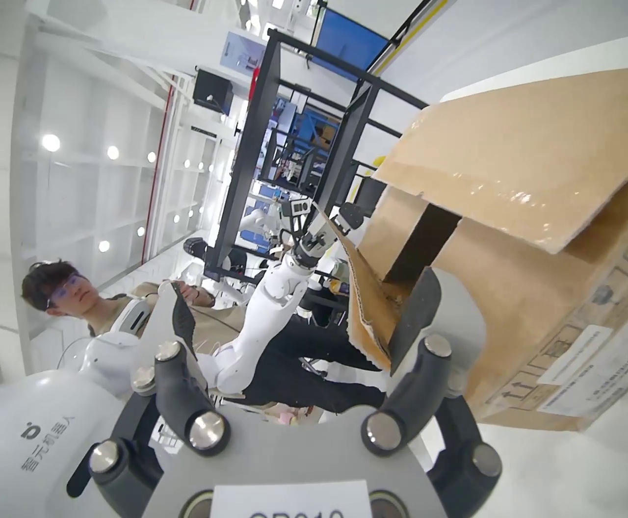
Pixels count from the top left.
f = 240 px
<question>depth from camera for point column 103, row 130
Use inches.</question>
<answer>135.2 in</answer>
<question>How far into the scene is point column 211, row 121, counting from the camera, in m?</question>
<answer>4.490 m</answer>
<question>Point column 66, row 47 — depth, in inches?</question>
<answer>95.8 in</answer>
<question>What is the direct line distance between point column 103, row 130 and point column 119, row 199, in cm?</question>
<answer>116.5 cm</answer>
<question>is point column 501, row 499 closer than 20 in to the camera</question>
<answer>yes</answer>
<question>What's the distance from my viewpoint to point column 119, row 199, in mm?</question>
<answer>4109 mm</answer>
